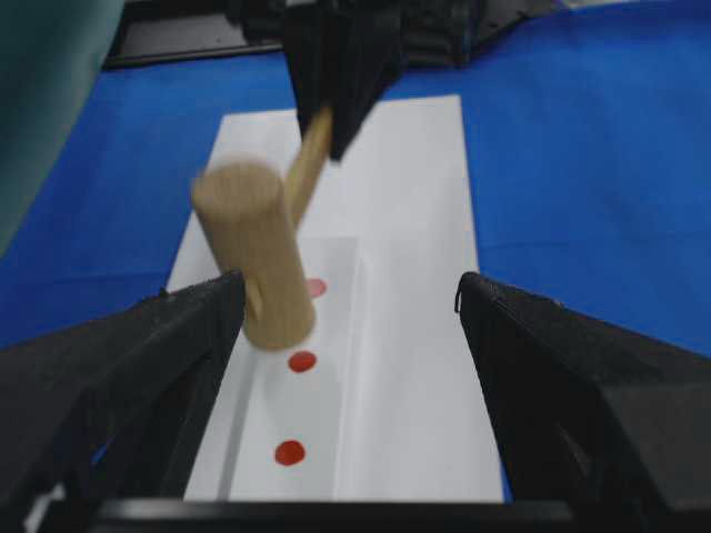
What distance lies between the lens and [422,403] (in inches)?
15.91

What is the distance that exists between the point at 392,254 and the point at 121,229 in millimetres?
222

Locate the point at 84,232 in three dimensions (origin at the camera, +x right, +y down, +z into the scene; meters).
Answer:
(-0.207, -0.024, 0.566)

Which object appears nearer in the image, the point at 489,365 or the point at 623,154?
the point at 489,365

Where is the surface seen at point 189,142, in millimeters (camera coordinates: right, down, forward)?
(-140, -108, 641)

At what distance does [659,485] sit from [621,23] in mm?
690

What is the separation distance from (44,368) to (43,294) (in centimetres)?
45.6

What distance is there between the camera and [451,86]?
64.5cm

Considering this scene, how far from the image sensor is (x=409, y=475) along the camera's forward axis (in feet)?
1.222

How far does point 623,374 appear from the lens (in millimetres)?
96

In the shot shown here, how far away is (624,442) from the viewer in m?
0.088

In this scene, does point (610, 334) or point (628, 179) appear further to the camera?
point (628, 179)

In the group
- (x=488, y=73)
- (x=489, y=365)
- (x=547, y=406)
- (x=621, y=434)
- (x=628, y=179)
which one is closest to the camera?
(x=621, y=434)

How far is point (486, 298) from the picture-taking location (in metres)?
0.141

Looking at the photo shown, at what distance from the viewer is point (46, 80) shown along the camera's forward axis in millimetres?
656

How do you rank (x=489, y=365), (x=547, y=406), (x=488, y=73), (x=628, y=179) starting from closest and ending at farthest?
(x=547, y=406) → (x=489, y=365) → (x=628, y=179) → (x=488, y=73)

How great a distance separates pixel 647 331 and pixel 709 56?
337 millimetres

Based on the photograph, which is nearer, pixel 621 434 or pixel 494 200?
pixel 621 434

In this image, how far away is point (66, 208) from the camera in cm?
59.3

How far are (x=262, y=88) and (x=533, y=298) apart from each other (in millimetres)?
596

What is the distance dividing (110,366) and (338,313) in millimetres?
343

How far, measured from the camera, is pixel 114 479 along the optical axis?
12.5 cm

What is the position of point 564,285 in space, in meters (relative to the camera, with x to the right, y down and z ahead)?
(0.143, 0.015, 0.456)
